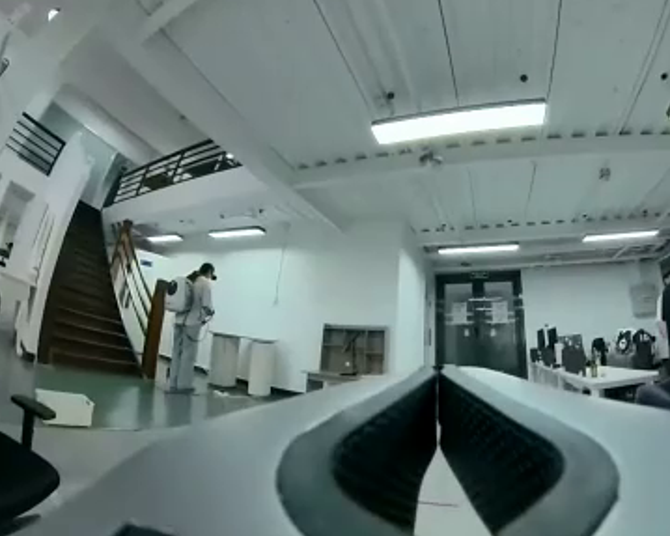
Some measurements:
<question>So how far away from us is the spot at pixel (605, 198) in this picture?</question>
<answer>2.37 metres.</answer>
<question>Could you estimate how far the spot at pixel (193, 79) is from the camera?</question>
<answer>1.97 metres.</answer>
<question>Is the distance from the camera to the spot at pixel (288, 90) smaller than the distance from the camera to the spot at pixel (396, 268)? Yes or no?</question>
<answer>Yes.</answer>
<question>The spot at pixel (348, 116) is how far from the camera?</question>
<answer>2.20 metres.</answer>
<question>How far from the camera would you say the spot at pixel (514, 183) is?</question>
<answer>2.61 metres.</answer>
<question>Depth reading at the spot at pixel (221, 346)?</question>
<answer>4.03 metres.</answer>
